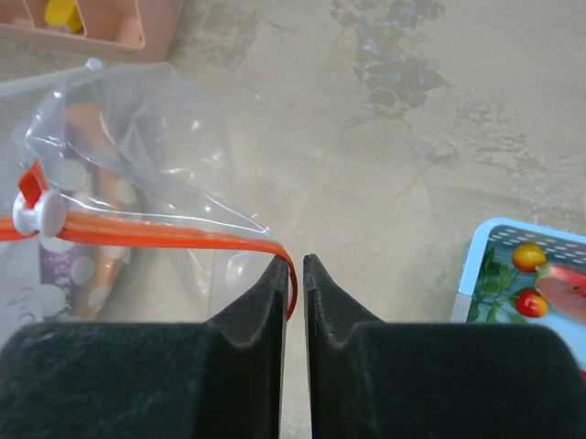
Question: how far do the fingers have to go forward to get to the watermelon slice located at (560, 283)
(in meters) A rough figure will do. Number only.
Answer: 0.05

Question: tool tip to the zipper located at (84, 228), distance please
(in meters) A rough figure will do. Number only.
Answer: 0.08

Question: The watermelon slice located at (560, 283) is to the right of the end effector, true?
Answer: Yes.

